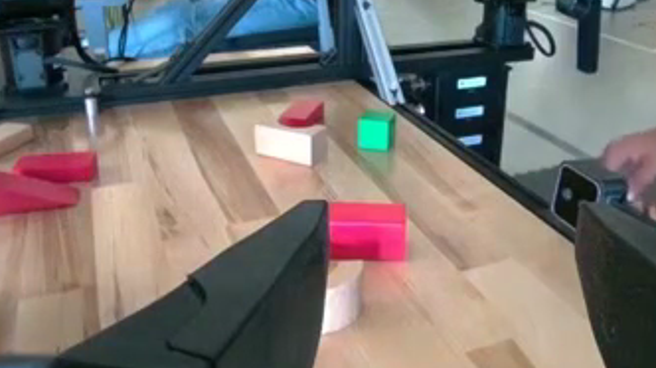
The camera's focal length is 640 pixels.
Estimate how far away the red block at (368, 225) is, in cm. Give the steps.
True span ~ 3.8 cm
Endpoints: (368, 204), (368, 260)
Span in the image = 260 - 204 = 56 px
Depth = focal length * true span / span in the image = 640 * 3.8 / 56 = 43.4 cm
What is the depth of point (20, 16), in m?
0.658
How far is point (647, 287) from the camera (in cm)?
8.4
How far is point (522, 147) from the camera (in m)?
2.534
